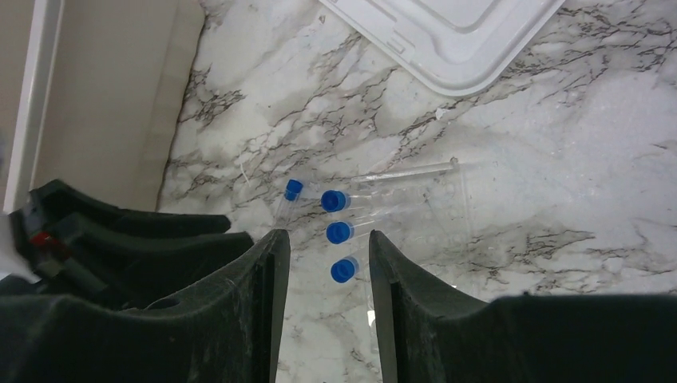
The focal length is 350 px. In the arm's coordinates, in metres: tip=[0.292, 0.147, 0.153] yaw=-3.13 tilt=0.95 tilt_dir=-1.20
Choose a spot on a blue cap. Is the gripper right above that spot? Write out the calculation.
Blue cap: at (339, 229)
Spot straight below the gripper: (412, 216)
Error right in the image ≈ -0.021 m
Error up in the image ≈ -0.002 m
Image right, in the arm's axes = (cos(yaw), sin(yaw)) = (cos(-3.13), sin(-3.13)) = (-1.000, -0.012)
Image up, in the arm's axes = (-sin(yaw), cos(yaw)) = (0.012, -1.000)
Move = error right × image right + error up × image up = -0.021 × (-1.000, -0.012) + (-0.002) × (0.012, -1.000) = (0.021, 0.002) m
New position = tip + move = (0.292, 0.147) + (0.021, 0.002) = (0.313, 0.149) m
Distance to move = √(0.021² + 0.002²) = 0.021 m
Lined up (within 0.02 m)? 0.021 ≥ 0.02, so no
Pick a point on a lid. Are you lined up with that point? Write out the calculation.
Lid: at (454, 40)
Spot straight below the gripper: (412, 216)
Error right in the image ≈ 0.035 m
Error up in the image ≈ 0.125 m
Image right, in the arm's axes = (cos(yaw), sin(yaw)) = (cos(-3.13), sin(-3.13)) = (-1.000, -0.012)
Image up, in the arm's axes = (-sin(yaw), cos(yaw)) = (0.012, -1.000)
Move = error right × image right + error up × image up = 0.035 × (-1.000, -0.012) + 0.125 × (0.012, -1.000) = (-0.034, -0.125) m
New position = tip + move = (0.292, 0.147) + (-0.034, -0.125) = (0.258, 0.022) m
Distance to move = √((-0.034)² + (-0.125)²) = 0.130 m
Lined up (within 0.02 m)? 0.130 ≥ 0.02, so no
